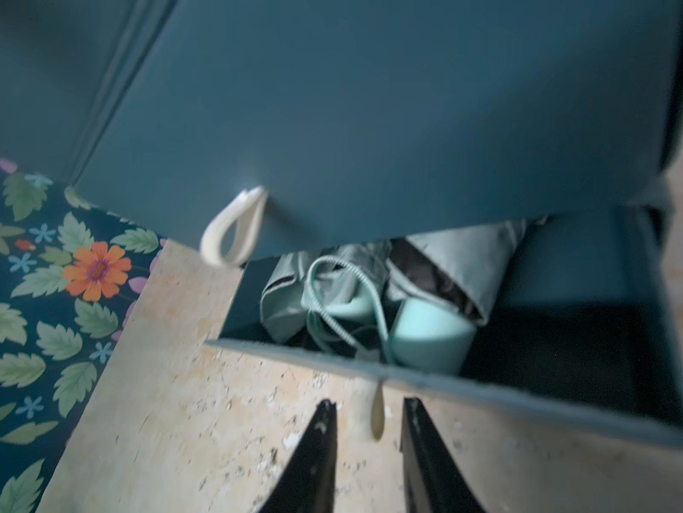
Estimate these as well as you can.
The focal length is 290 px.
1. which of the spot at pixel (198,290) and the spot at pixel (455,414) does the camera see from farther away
the spot at pixel (198,290)
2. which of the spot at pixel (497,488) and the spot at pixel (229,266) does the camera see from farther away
the spot at pixel (497,488)
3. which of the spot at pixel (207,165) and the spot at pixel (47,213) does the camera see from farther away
the spot at pixel (47,213)
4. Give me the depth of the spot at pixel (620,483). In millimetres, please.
92 mm
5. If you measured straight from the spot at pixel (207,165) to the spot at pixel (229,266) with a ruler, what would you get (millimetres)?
31 mm
